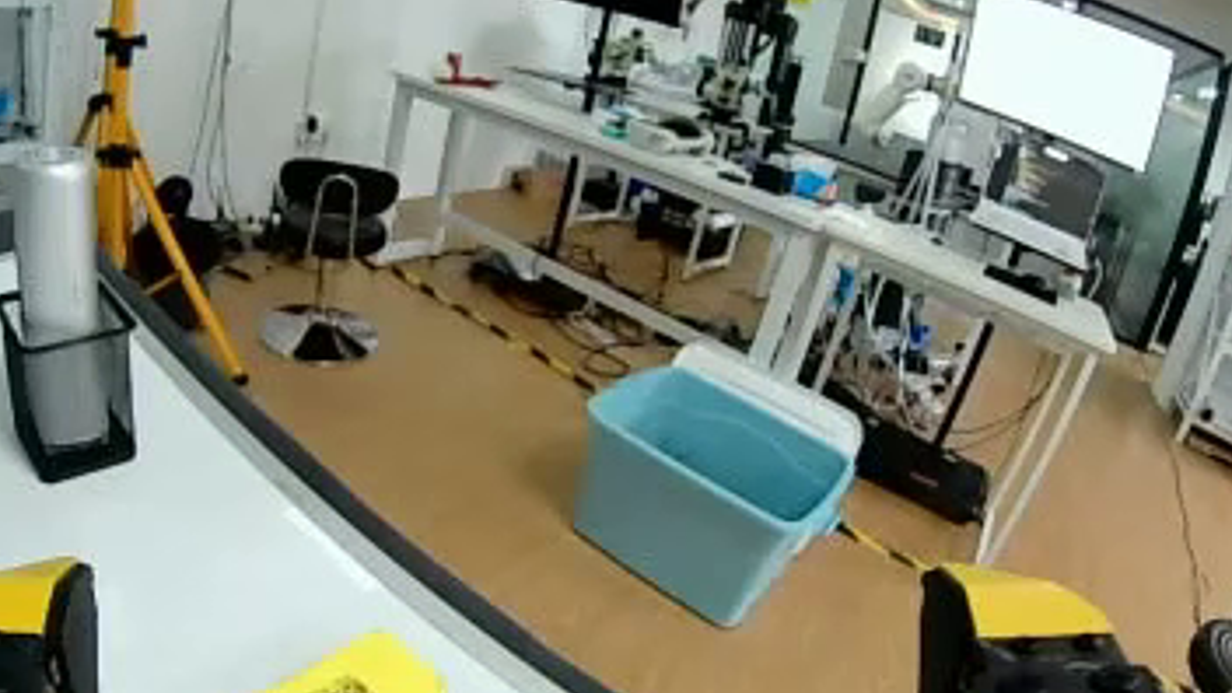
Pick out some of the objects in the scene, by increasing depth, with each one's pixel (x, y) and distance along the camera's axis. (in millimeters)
1. white table: [1076, 330], 1287 mm
2. light blue plastic bin: [705, 491], 1318 mm

